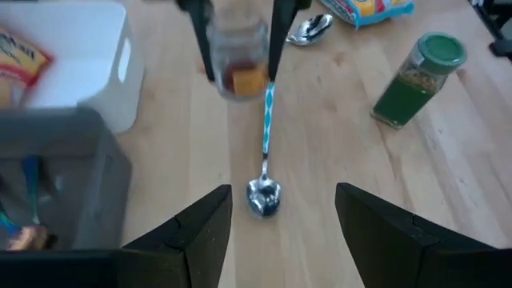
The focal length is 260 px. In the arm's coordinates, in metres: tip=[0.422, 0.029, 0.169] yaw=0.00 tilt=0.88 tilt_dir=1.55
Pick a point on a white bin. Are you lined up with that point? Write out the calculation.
White bin: at (81, 30)
Spot straight below the gripper: (264, 252)
Offset right in the image ≈ -0.229 m
Offset up in the image ≈ 0.247 m
Image right, in the arm's axes = (cos(yaw), sin(yaw)) = (cos(0.00), sin(0.00)) = (1.000, 0.000)
Image up, in the arm's axes = (-sin(yaw), cos(yaw)) = (0.000, 1.000)
Move = offset right × image right + offset up × image up = -0.229 × (1.000, 0.000) + 0.247 × (0.000, 1.000) = (-0.229, 0.247) m
Target = tip + move = (0.422, 0.029) + (-0.229, 0.247) = (0.193, 0.276) m
Distance to move = √((-0.229)² + 0.247²) = 0.337 m
Lined up (within 0.02 m)? 0.337 ≥ 0.02, so no
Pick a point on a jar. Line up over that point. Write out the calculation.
Jar: at (438, 55)
Spot straight below the gripper: (264, 252)
Offset right in the image ≈ 0.156 m
Offset up in the image ≈ 0.152 m
Image right, in the arm's axes = (cos(yaw), sin(yaw)) = (cos(0.00), sin(0.00)) = (1.000, 0.000)
Image up, in the arm's axes = (-sin(yaw), cos(yaw)) = (0.000, 1.000)
Move = offset right × image right + offset up × image up = 0.156 × (1.000, 0.000) + 0.152 × (0.000, 1.000) = (0.156, 0.152) m
Target = tip + move = (0.422, 0.029) + (0.156, 0.152) = (0.578, 0.181) m
Distance to move = √(0.156² + 0.152²) = 0.218 m
Lined up before the move (within 0.02 m)? 0.218 ≥ 0.02, so no
